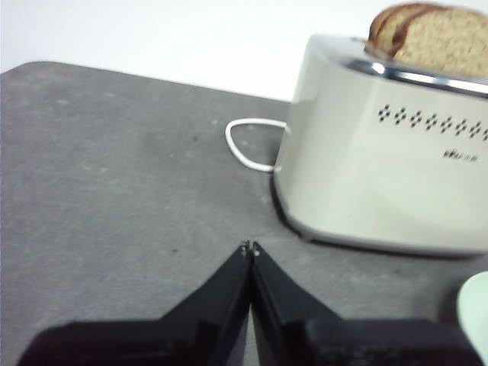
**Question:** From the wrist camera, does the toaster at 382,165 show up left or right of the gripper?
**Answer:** Right

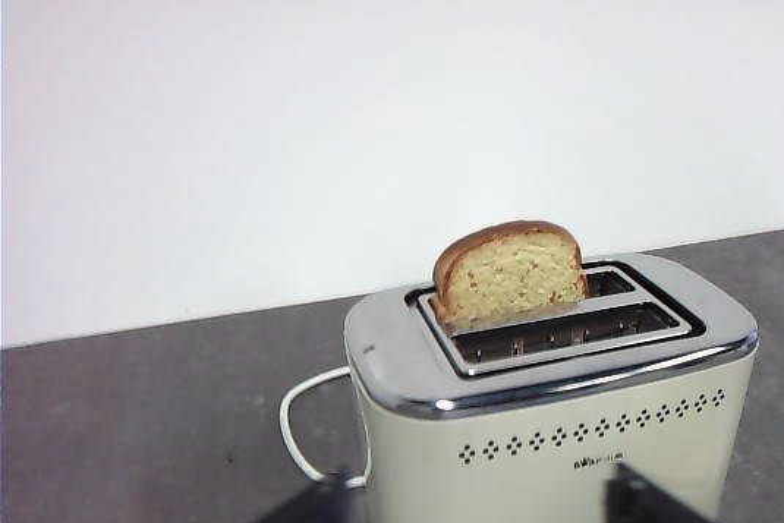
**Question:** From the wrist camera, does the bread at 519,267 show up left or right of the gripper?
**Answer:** Right

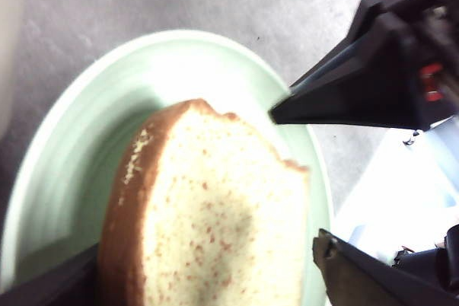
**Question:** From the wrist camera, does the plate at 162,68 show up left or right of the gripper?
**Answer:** Left

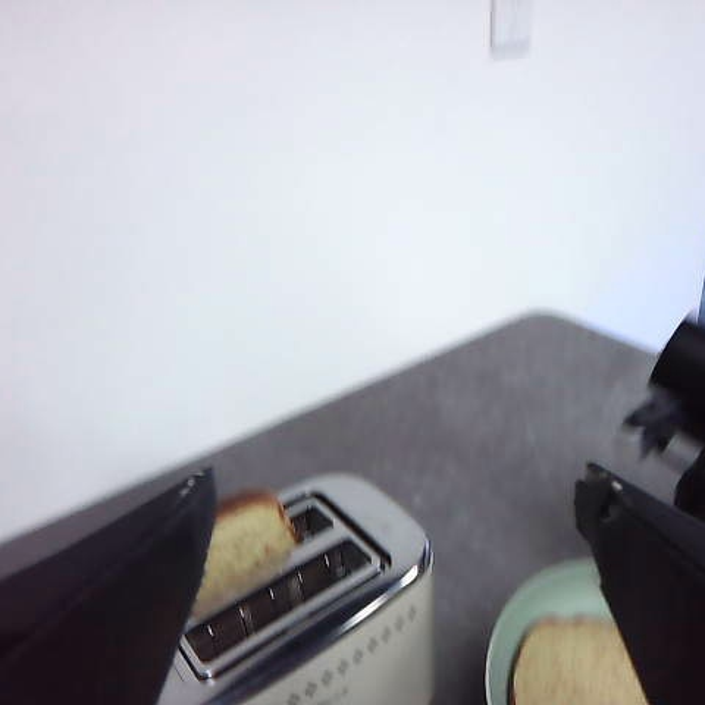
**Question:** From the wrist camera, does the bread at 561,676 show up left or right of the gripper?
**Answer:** Right

